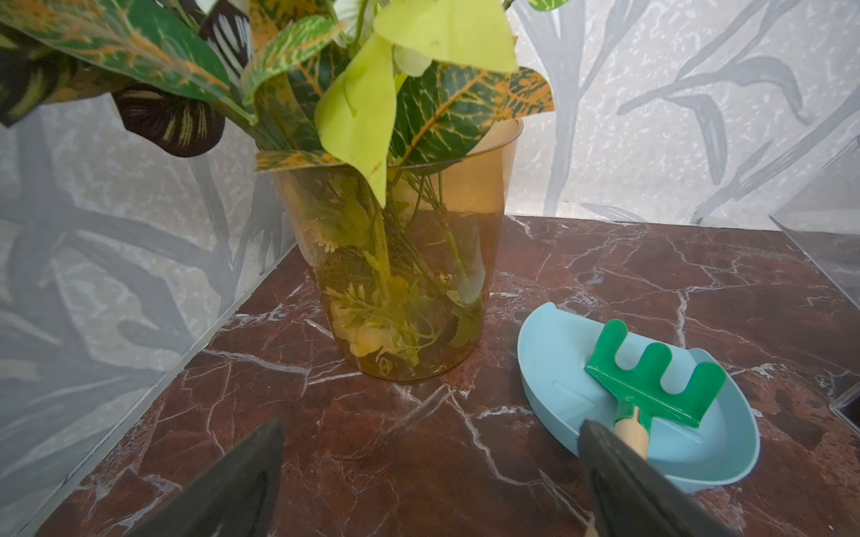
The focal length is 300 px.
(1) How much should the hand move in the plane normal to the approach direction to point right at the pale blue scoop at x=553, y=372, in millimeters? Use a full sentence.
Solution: To line the gripper up with the pale blue scoop at x=553, y=372 in its own frame, it should move 100 mm right and 90 mm down.
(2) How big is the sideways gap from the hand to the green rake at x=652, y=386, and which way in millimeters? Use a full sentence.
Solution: In the left-right direction, the green rake at x=652, y=386 is displaced from the claw by 158 mm right.
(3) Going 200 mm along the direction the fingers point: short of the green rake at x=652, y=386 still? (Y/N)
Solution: N.
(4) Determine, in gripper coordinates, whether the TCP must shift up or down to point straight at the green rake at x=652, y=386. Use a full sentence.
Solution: For pointing at the green rake at x=652, y=386, the required vertical shift in the end effector's frame is down.
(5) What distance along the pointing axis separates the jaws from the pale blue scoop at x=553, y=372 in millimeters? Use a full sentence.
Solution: Ignoring sideways offset, the pale blue scoop at x=553, y=372 is ahead of the fingertips along the approach axis by 116 mm.
